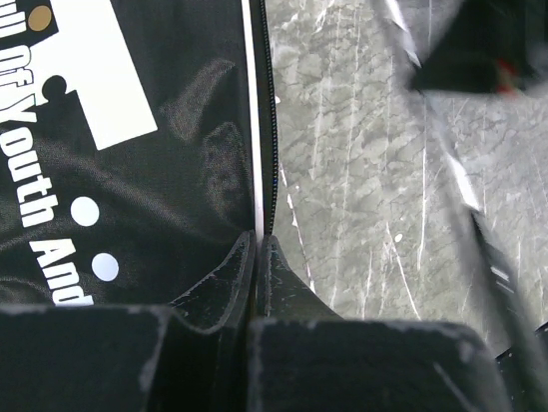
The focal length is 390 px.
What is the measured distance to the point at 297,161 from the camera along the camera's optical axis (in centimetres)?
27.2

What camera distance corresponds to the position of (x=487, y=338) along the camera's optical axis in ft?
1.12

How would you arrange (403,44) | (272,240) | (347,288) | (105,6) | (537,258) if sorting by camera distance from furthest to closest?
(537,258) > (403,44) > (347,288) > (105,6) > (272,240)

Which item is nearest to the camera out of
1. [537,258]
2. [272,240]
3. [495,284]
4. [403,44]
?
[272,240]

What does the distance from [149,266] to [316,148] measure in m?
0.15

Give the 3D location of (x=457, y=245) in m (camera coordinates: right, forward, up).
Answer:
(0.158, 0.333, -0.034)

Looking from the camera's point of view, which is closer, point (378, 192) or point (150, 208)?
point (150, 208)

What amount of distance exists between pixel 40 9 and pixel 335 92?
0.624 feet

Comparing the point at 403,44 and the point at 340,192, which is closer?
the point at 340,192

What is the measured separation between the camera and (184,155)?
0.17 m

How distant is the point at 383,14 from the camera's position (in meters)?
0.31

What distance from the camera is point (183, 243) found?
174 millimetres

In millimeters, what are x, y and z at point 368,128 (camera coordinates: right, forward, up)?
(73, 300, 60)

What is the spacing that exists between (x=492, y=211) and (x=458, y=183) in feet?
0.16

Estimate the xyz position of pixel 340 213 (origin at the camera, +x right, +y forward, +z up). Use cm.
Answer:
(4.9, 28.4, -0.5)

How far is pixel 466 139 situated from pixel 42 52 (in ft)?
1.07

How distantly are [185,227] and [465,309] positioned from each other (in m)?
0.27

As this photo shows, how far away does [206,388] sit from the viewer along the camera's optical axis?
0.06m

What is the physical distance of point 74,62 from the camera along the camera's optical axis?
17.2 centimetres

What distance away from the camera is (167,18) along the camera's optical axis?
0.573ft

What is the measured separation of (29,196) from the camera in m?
0.17

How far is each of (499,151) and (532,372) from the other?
20.8 cm

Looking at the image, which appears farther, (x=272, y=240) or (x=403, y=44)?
(x=403, y=44)
